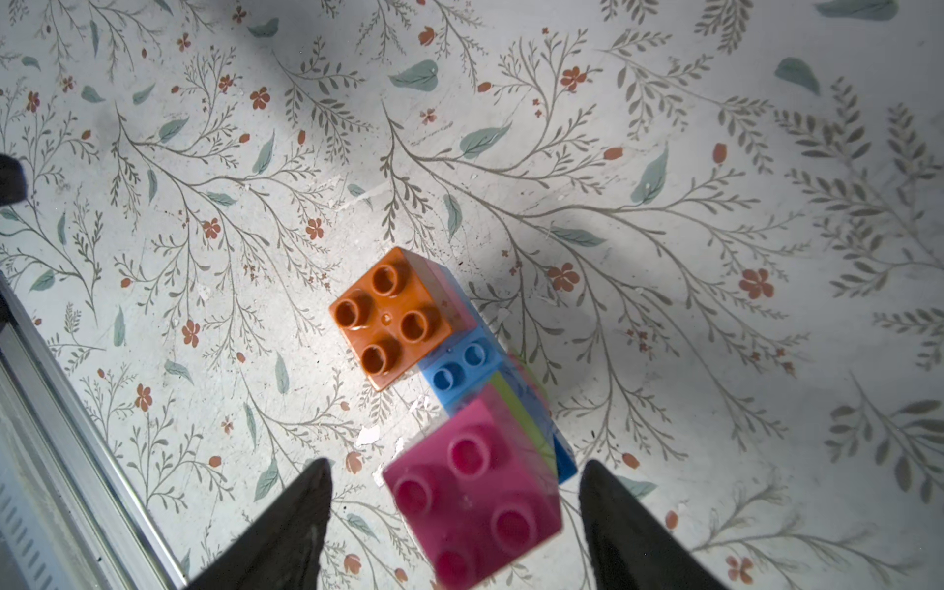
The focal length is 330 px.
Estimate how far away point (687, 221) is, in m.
0.171
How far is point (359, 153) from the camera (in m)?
0.219
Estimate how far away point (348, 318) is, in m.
0.105
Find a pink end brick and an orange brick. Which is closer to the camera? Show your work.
Pink end brick: pixel (473, 484), depth ≈ 7.3 cm
Orange brick: pixel (395, 314), depth ≈ 10.2 cm
Depths: 7.3 < 10.2
Closer: pink end brick
